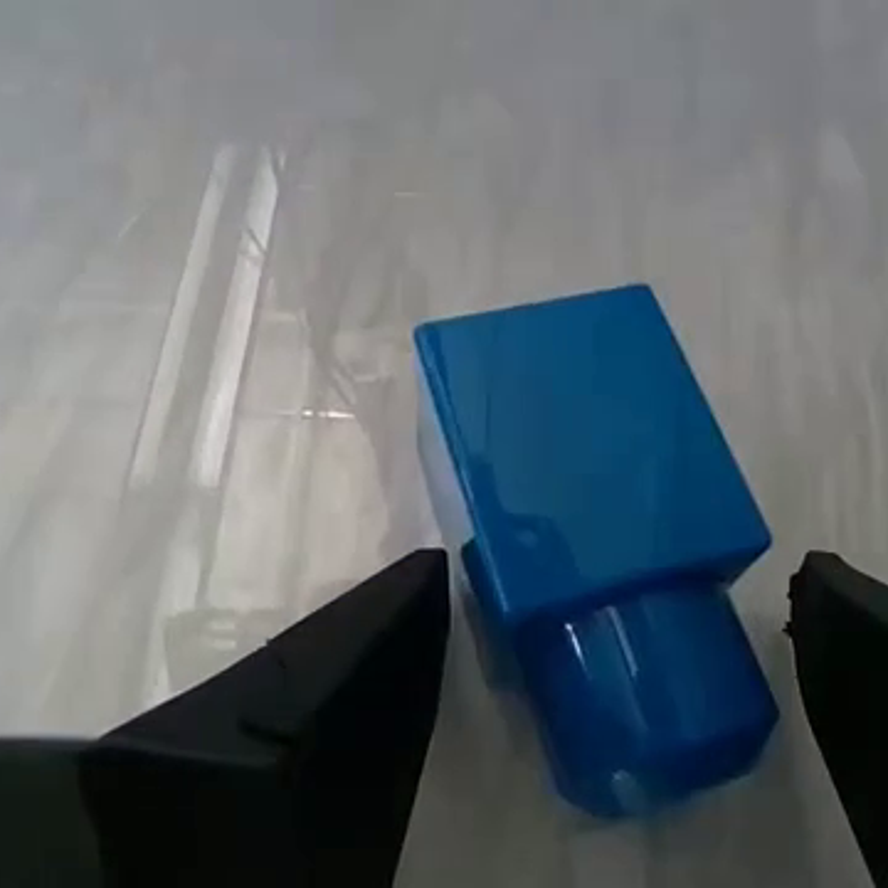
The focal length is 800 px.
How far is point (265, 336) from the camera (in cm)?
13.0
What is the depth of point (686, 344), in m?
0.137
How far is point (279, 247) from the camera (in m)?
0.139
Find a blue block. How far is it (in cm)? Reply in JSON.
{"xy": [593, 534], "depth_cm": 8.3}
